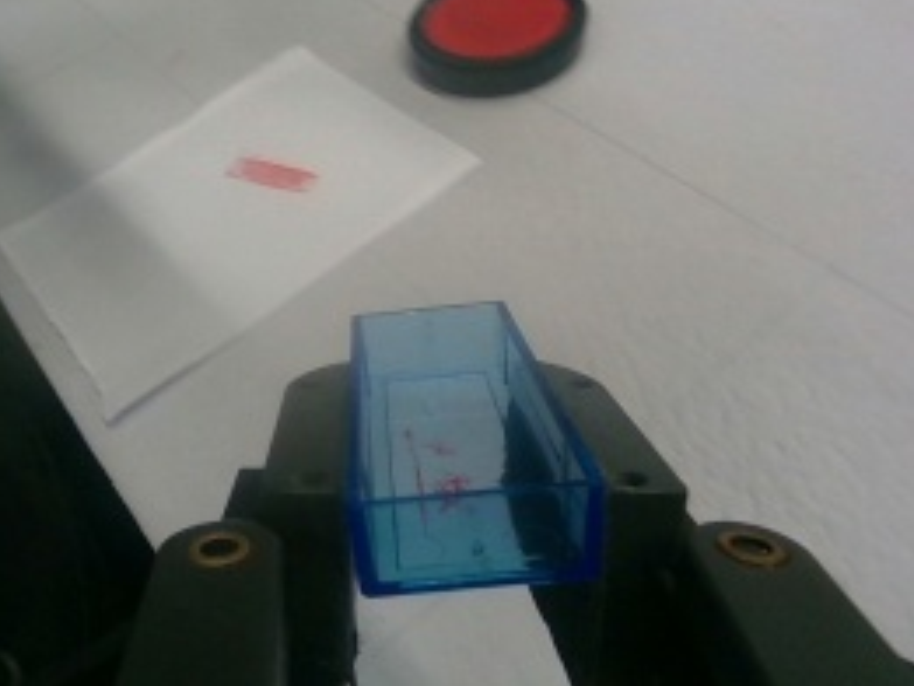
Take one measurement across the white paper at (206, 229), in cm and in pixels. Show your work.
Real size ≈ 14.8 cm
Opposite edges: (56, 325), (396, 110)
Apparent size = √((396 − 56)² + (325 − 110)²) = 402 px
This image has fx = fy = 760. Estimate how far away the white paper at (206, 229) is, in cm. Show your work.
Distance = focal length × real size ÷ apparent size = 760 × 14.8 ÷ 402 = 28.0 cm
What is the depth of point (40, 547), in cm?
23.7
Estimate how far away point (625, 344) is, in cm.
21.8
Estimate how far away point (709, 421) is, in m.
0.201
